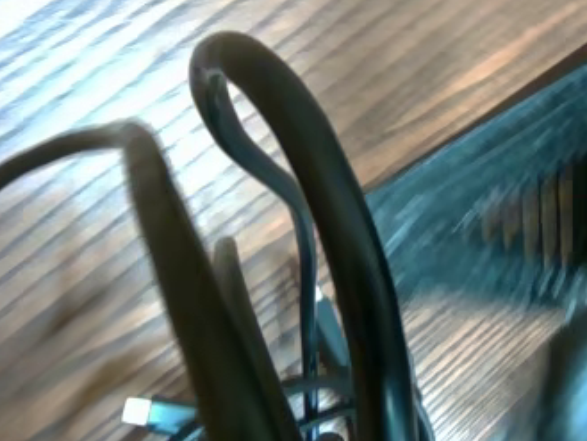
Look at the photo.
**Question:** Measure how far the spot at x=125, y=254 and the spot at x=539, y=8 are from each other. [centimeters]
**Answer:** 20.7 centimeters

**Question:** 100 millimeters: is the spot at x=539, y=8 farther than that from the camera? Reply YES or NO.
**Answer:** YES

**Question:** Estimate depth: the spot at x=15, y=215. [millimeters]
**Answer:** 186 millimeters

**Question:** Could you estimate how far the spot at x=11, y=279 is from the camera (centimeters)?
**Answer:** 18.5 centimeters

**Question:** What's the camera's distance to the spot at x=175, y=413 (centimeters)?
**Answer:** 19.7 centimeters

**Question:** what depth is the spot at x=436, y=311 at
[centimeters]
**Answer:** 23.2 centimeters

